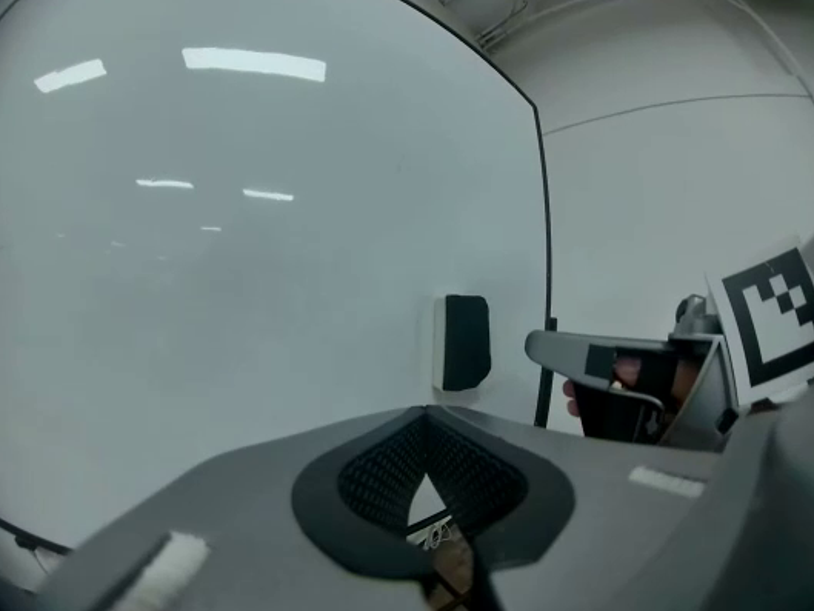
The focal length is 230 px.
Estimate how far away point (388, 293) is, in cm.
23.6
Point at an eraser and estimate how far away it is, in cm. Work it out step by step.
Position in the image: (465, 342)
Edge pixels: (461, 296), (461, 391)
Apparent size = 391 - 296 = 95 px
True size ≈ 10.9 cm
Distance = focal length * true size / apparent size = 230 * 10.9 / 95 = 26.4 cm
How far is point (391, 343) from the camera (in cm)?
23.6
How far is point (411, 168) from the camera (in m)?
0.258
